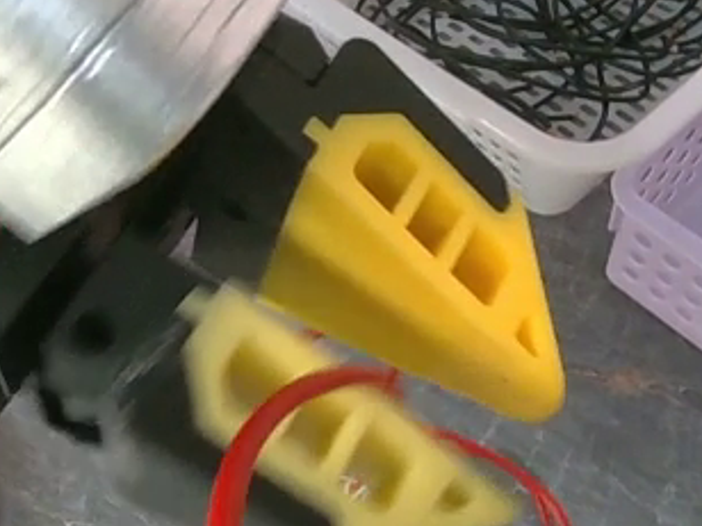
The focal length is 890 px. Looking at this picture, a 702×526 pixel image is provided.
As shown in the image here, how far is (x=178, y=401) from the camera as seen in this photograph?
0.119 meters

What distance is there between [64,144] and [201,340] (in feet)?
0.132

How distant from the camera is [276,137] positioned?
0.138 meters

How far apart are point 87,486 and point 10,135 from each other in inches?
13.98

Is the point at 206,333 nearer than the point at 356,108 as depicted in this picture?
Yes

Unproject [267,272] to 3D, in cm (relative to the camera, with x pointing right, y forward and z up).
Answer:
(-1.6, 16.8, -0.2)

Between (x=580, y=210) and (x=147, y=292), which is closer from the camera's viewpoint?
(x=147, y=292)

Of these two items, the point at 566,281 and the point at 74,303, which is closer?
the point at 74,303

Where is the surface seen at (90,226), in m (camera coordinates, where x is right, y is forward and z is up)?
(-0.037, 0.123, 0.005)

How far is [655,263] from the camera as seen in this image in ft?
1.339

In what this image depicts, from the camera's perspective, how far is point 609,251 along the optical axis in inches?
18.27

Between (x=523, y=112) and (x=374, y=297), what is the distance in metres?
0.361

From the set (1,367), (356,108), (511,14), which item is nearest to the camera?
(1,367)

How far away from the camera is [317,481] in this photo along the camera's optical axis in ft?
0.417

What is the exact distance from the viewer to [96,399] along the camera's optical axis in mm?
120

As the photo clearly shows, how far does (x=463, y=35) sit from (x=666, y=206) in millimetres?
152

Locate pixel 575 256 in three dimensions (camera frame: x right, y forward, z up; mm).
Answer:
(110, 463, 3)

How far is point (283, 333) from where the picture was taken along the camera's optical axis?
0.129 meters

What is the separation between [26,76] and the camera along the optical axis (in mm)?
83

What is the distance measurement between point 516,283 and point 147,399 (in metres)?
0.069

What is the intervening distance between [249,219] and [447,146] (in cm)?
3.6

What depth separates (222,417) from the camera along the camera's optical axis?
12.2 centimetres

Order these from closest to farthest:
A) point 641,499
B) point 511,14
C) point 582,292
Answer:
1. point 641,499
2. point 582,292
3. point 511,14
